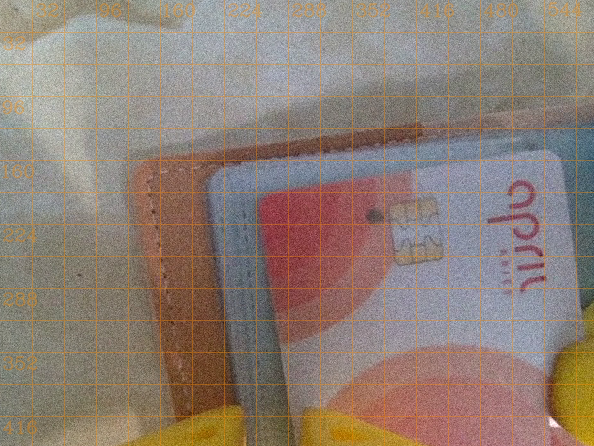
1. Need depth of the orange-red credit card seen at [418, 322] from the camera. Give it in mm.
95
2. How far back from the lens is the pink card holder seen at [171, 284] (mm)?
90
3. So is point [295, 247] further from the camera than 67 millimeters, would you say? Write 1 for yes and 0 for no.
1
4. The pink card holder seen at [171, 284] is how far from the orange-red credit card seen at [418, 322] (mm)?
47
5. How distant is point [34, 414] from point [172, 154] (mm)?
52
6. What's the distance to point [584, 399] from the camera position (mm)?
93
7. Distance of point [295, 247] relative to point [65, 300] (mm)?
41
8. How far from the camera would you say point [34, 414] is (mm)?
81
